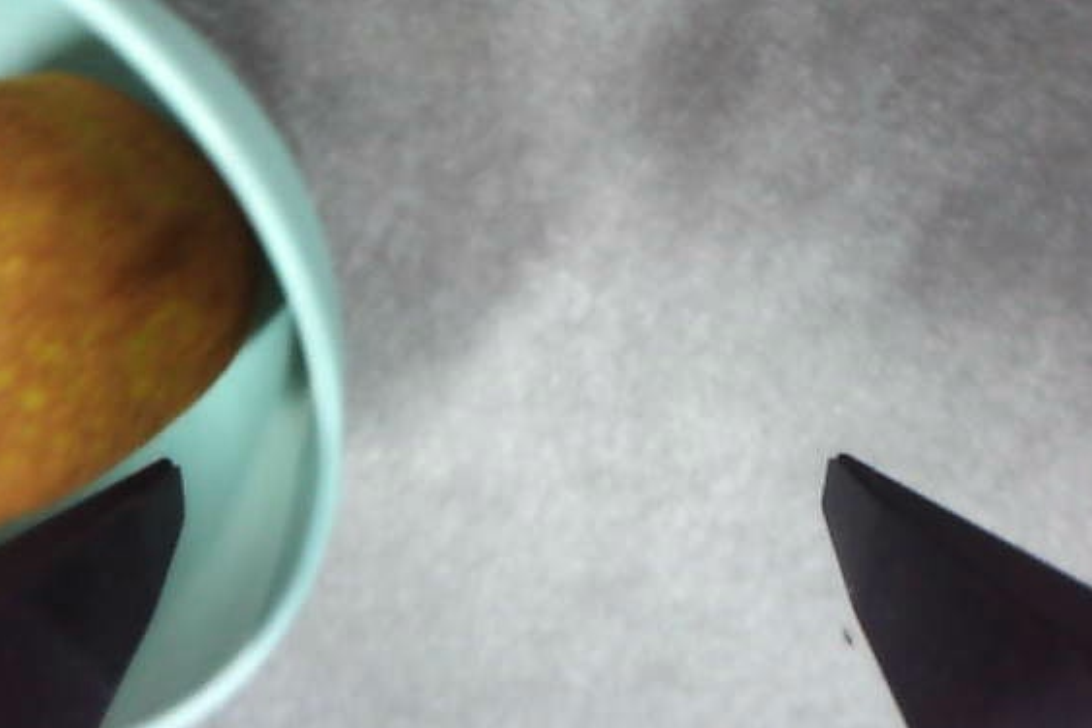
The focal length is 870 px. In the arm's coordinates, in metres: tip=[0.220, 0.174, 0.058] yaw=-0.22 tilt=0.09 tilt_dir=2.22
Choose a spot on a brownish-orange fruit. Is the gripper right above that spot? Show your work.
Brownish-orange fruit: at (32, 299)
Spot straight below the gripper: (522, 373)
Gap right in the image ≈ -0.058 m
Gap up in the image ≈ 0.029 m
Image right, in the arm's axes = (cos(yaw), sin(yaw)) = (cos(-0.22), sin(-0.22)) = (0.976, -0.218)
Image up, in the arm's axes = (-sin(yaw), cos(yaw)) = (0.218, 0.976)
Move = gap right × image right + gap up × image up = -0.058 × (0.976, -0.218) + 0.029 × (0.218, 0.976) = (-0.050, 0.041) m
New position = tip + move = (0.220, 0.174) + (-0.050, 0.041) = (0.170, 0.215) m
Length of the move = √((-0.050)² + 0.041²) = 0.065 m
Lined up (within 0.02 m)? 0.065 ≥ 0.02, so no
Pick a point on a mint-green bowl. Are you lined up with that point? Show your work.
Mint-green bowl: at (317, 358)
Spot straight below the gripper: (522, 373)
Gap right in the image ≈ -0.020 m
Gap up in the image ≈ 0.028 m
Image right, in the arm's axes = (cos(yaw), sin(yaw)) = (cos(-0.22), sin(-0.22)) = (0.976, -0.218)
Image up, in the arm's axes = (-sin(yaw), cos(yaw)) = (0.218, 0.976)
Move = gap right × image right + gap up × image up = -0.020 × (0.976, -0.218) + 0.028 × (0.218, 0.976) = (-0.013, 0.032) m
New position = tip + move = (0.220, 0.174) + (-0.013, 0.032) = (0.207, 0.206) m
Length of the move = √((-0.013)² + 0.032²) = 0.035 m
Lined up (within 0.02 m)? 0.035 ≥ 0.02, so no
